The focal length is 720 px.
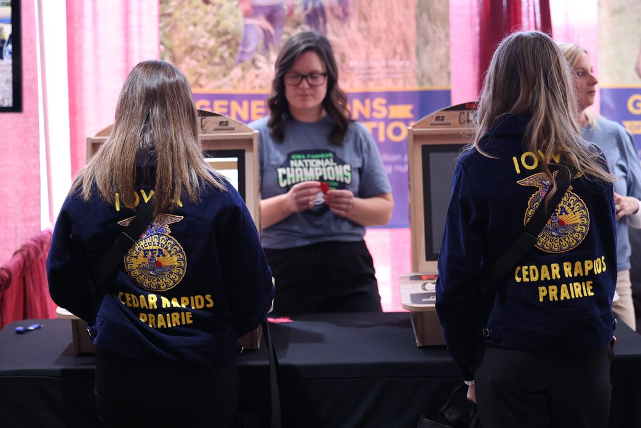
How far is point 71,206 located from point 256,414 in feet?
2.36

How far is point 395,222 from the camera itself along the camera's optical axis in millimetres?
4008

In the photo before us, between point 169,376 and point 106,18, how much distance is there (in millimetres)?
2689

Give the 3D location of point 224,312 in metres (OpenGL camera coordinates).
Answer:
(-0.22, -0.23, -1.68)

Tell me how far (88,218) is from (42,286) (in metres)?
1.97

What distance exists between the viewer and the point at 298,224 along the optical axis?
2728 millimetres

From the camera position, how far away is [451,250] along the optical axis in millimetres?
1621

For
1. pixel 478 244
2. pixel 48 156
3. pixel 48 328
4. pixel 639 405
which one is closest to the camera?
pixel 478 244

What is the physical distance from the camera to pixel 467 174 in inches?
63.3

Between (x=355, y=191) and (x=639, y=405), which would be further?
(x=355, y=191)

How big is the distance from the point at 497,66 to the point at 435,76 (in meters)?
2.31

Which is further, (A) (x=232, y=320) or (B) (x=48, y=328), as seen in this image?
(B) (x=48, y=328)

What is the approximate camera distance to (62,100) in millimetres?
3806

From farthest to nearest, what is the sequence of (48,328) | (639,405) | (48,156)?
1. (48,156)
2. (48,328)
3. (639,405)

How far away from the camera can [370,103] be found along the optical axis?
395cm

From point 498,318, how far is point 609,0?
2.84m

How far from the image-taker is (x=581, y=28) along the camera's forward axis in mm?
3824

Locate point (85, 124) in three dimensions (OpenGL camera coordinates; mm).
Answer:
(-1251, 474, -3836)

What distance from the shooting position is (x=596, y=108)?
388 centimetres

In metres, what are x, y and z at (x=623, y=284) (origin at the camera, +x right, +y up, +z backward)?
(1.21, -0.28, -2.84)

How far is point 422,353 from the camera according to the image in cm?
204

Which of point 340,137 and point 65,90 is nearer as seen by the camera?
point 340,137

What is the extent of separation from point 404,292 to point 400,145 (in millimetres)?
1961
